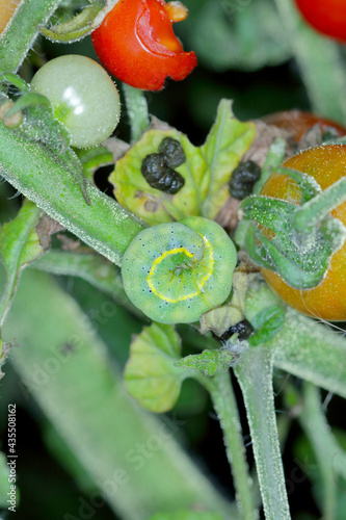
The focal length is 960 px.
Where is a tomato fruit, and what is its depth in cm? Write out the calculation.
Position in the image: (80, 98)
Opposite edges: (52, 59), (108, 136)
Size in pixels = sqrt((108 - 52)**2 + (136 - 59)**2) = 95 px
Actual size ~ 1.3 cm
Distance from the camera = focal length * actual size / size in pixels = 960 * 1.3 / 95 = 13.1 cm
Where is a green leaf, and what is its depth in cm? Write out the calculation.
Position in the image: (193, 172)
Opposite edges: (122, 204), (255, 134)
Size in pixels = sqrt((255 - 122)**2 + (204 - 134)**2) = 150 px
Actual size ~ 2.4 cm
Distance from the camera = focal length * actual size / size in pixels = 960 * 2.4 / 150 = 15.4 cm
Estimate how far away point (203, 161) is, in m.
0.152
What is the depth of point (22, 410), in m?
0.181
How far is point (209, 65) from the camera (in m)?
0.202
